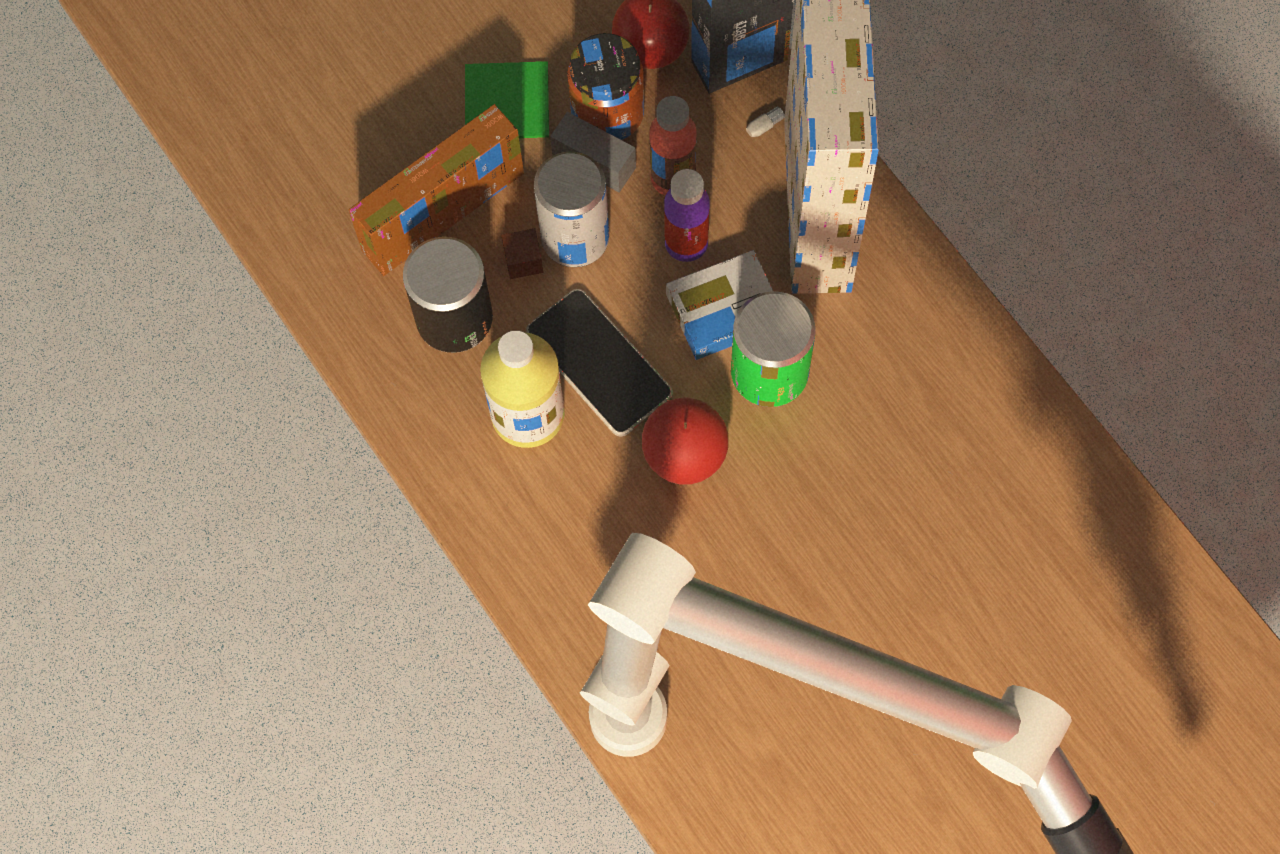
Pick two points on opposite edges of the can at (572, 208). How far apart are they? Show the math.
Actual size ~ 6.4 cm
Edges: (537, 211), (606, 206)
Size in pixels = sqrt((606 - 537)**2 + (211 - 206)**2) = 69 px
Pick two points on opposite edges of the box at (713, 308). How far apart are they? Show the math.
Actual size ~ 9.4 cm
Edges: (679, 322), (770, 286)
Size in pixels = sqrt((770 - 679)**2 + (322 - 286)**2) = 98 px
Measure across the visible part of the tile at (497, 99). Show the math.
Actual size ~ 8.2 cm
Edges: (465, 99), (548, 99)
Size in pixels = 548 - 465 = 83 px
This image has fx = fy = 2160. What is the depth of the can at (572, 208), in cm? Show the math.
Depth = focal length * actual size / size in pixels = 2160 * 6.4 / 69 = 200.3 cm
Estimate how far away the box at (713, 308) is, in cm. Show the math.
Depth = focal length * actual size / size in pixels = 2160 * 9.4 / 98 = 207.2 cm
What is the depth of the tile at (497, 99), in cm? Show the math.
Depth = focal length * actual size / size in pixels = 2160 * 8.2 / 83 = 213.4 cm
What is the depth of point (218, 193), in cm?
212.3
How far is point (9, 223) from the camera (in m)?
2.84
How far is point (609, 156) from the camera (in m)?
2.08
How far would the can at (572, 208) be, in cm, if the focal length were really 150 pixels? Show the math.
Depth = focal length * actual size / size in pixels = 150 * 6.4 / 69 = 13.9 cm
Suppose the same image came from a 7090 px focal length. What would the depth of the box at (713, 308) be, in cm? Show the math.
Depth = focal length * actual size / size in pixels = 7090 * 9.4 / 98 = 680.1 cm
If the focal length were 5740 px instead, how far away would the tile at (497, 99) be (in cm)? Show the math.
Depth = focal length * actual size / size in pixels = 5740 * 8.2 / 83 = 567.1 cm
